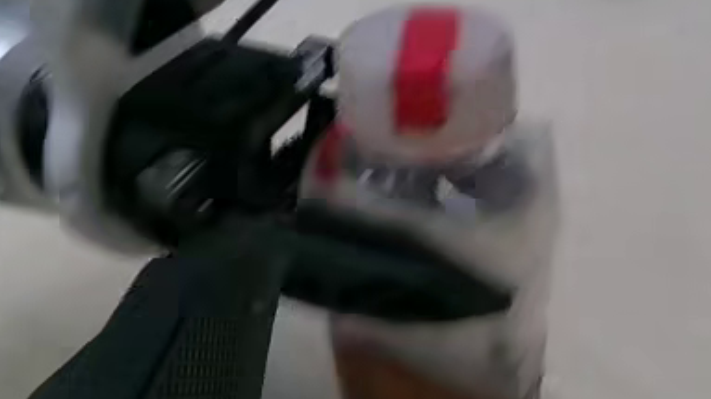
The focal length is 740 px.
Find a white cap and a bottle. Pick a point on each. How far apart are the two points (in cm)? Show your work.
White cap: pixel (427, 71), depth ~ 15.3 cm
Bottle: pixel (427, 151), depth ~ 16.2 cm
Offset in the image plane ~ 1.6 cm
Depth offset = 16.2 - 15.3 = 0.9 cm
Straight-line distance = sqrt(offset in the image plane**2 + depth offset**2) = sqrt(1.6**2 + 0.9**2) = 1.8 cm
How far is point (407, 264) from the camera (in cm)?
16.7
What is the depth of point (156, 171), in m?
0.191
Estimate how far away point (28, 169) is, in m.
0.223
